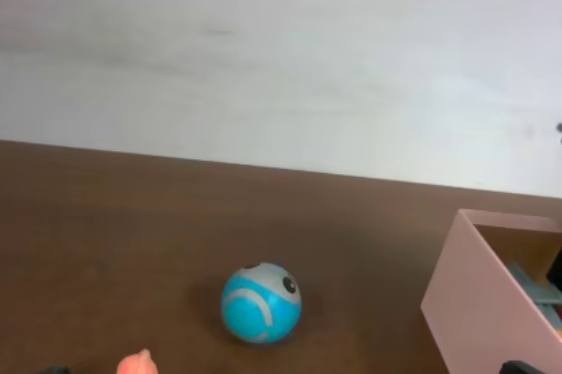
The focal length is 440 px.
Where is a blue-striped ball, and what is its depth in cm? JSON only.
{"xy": [260, 307], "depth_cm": 29.7}
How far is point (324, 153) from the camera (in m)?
0.619
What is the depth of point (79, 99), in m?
0.560
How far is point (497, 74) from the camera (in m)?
0.578
